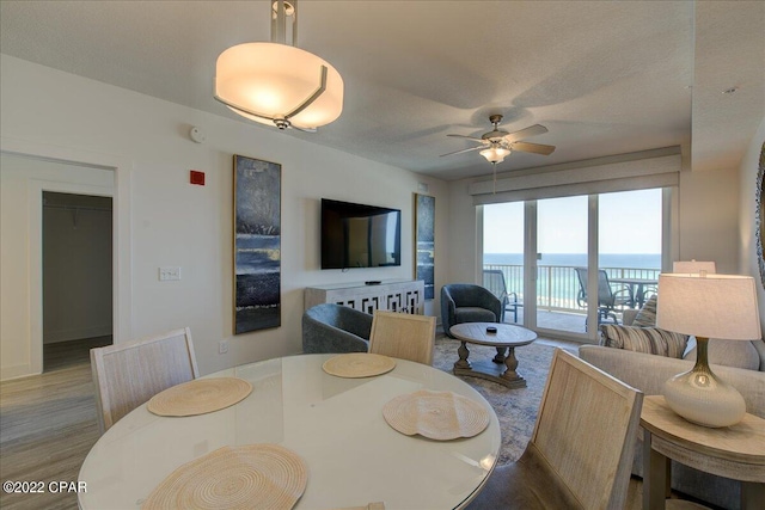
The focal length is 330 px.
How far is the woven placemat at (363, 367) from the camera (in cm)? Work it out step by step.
Endpoints: (322, 365), (396, 365)
Physical size ≈ 36.7 cm
Apparent size = 396 − 322 = 74 px
Depth = focal length × physical size / apparent size = 330 × 36.7 / 74 = 163.7 cm
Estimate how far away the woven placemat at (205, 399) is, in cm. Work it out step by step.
Endpoints: (146, 409), (252, 385)
Physical size ≈ 41.4 cm
Apparent size = √((252 − 146)² + (409 − 385)²) = 109 px
Depth = focal length × physical size / apparent size = 330 × 41.4 / 109 = 125.3 cm
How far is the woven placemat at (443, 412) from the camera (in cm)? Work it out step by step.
Endpoints: (382, 412), (490, 419)
Physical size ≈ 37.0 cm
Apparent size = √((490 − 382)² + (419 − 412)²) = 108 px
Depth = focal length × physical size / apparent size = 330 × 37.0 / 108 = 113.1 cm
